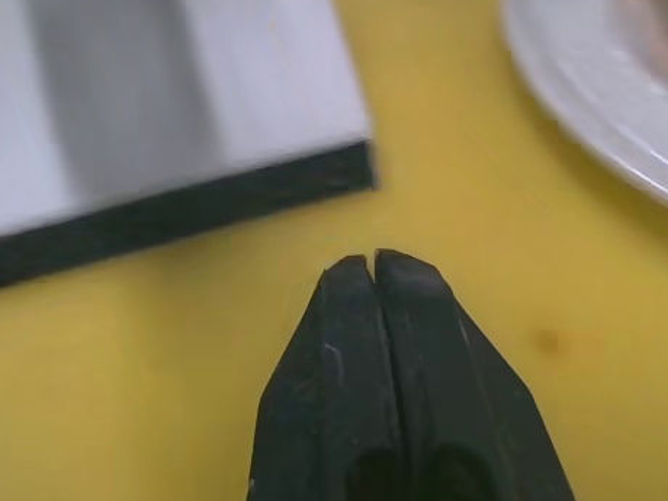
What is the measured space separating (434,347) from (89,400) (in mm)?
59

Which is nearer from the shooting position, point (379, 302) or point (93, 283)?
point (379, 302)

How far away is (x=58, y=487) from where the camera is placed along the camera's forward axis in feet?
0.289

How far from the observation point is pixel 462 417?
0.062 m

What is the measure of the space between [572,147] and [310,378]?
7.6 centimetres

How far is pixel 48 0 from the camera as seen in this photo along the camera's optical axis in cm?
10.7

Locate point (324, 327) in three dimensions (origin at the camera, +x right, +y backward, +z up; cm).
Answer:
(-0.1, -7.5, -1.0)

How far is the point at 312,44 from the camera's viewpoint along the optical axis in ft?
0.351

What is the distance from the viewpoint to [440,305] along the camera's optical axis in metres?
0.080

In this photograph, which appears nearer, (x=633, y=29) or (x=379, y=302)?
(x=379, y=302)

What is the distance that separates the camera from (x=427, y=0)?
13.3 cm

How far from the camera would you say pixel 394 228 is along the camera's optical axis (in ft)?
0.343

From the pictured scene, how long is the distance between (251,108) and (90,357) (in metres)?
0.052

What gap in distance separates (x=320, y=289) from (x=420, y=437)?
1.23 inches

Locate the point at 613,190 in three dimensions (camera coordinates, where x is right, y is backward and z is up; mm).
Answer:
(53, -107, 11)

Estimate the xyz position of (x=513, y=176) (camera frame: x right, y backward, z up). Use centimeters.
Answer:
(3.4, -10.9, 1.4)

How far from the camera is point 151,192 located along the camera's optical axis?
0.330 feet

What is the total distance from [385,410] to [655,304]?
58 millimetres

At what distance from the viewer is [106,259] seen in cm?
10.6
